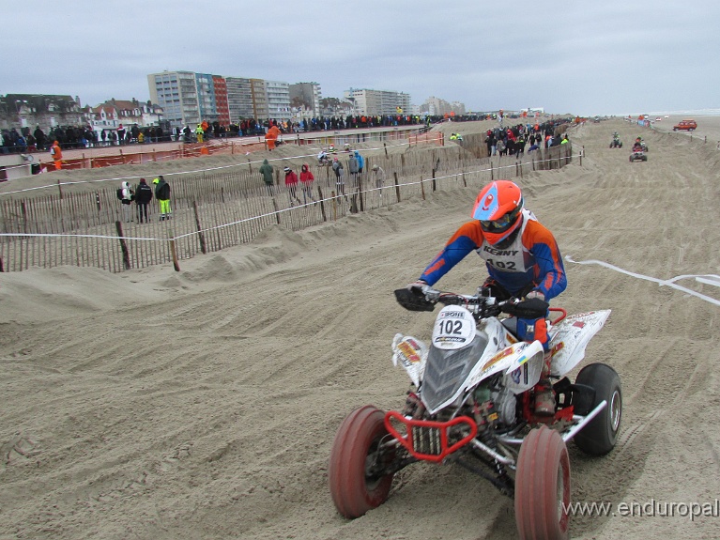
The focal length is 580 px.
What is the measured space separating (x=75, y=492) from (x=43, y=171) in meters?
23.5

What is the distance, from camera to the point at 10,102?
134 feet

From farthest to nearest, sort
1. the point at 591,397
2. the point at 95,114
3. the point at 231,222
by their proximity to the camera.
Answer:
the point at 95,114 → the point at 231,222 → the point at 591,397

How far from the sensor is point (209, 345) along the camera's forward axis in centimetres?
769

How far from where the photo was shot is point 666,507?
3.47m

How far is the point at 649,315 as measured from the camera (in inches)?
308

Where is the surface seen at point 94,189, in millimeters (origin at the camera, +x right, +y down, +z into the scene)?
(-9731, -2972, 22314)

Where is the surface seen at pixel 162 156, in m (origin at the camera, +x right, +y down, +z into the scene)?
(-9.72, -5.64, 29.82)

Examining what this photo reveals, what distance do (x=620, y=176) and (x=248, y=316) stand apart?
22905mm

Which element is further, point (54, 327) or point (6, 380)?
point (54, 327)

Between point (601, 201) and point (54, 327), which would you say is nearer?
point (54, 327)

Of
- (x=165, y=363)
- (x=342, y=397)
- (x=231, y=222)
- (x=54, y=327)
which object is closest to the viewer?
(x=342, y=397)

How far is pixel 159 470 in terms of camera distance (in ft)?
15.2

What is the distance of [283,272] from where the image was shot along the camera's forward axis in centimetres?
1221

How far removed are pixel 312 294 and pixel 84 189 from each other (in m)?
15.6

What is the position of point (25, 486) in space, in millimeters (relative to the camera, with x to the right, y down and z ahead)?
(-2435, 1587, 4474)

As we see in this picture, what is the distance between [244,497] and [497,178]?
21.3 m

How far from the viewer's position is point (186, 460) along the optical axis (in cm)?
475

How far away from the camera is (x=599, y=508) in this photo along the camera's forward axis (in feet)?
12.5

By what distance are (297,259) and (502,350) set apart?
33.8 feet

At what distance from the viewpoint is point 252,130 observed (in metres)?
38.1

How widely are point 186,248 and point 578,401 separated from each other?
10460 mm

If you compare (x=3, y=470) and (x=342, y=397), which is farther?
(x=342, y=397)
